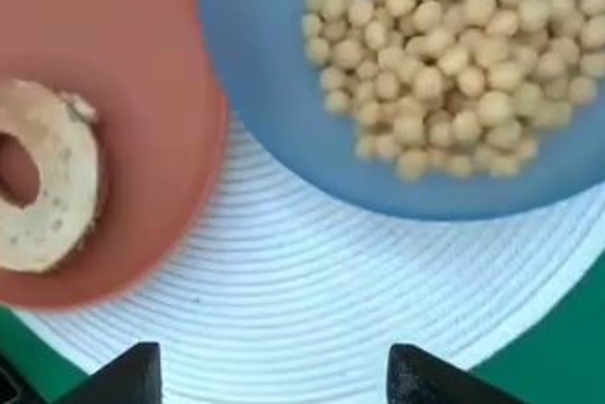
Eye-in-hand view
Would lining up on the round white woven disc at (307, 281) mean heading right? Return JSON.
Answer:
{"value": true}
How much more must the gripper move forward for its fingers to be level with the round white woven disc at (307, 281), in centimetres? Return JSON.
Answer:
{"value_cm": 16.7}
